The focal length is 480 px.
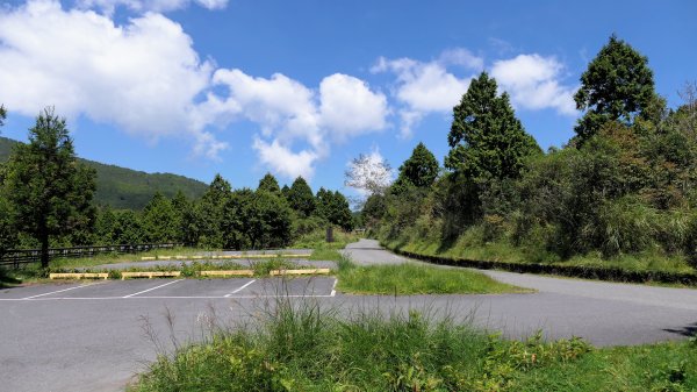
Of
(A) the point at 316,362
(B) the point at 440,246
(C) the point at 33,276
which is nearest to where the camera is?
(A) the point at 316,362

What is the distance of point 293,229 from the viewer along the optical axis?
51.0 metres

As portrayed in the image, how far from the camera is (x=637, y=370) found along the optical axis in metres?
5.01

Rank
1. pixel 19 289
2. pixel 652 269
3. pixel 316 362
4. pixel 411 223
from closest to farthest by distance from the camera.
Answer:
pixel 316 362, pixel 652 269, pixel 19 289, pixel 411 223

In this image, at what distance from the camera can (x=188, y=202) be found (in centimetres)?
5634

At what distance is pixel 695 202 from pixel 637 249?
2.31 m

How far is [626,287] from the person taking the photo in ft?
45.7

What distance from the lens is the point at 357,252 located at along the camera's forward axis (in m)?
36.5

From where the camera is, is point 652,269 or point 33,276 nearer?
point 652,269

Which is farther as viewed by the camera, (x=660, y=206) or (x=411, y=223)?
(x=411, y=223)

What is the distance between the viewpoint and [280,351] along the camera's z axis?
189 inches

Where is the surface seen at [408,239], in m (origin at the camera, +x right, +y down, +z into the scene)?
(4.95, 3.55, 39.97)

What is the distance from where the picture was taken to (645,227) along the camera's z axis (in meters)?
16.0

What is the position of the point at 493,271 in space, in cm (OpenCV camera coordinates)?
(628, 328, 2097)

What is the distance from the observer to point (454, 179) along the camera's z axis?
102ft

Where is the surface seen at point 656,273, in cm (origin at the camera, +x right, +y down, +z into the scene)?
(932, 235, 1461)

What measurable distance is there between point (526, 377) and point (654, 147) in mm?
17023

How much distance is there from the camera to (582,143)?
25.5 m

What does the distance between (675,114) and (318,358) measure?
2363 cm

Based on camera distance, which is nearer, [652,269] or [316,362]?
[316,362]

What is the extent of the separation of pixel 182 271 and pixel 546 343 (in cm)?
1637

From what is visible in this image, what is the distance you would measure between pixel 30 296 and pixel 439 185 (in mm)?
26263

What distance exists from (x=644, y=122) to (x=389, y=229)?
30.7 metres
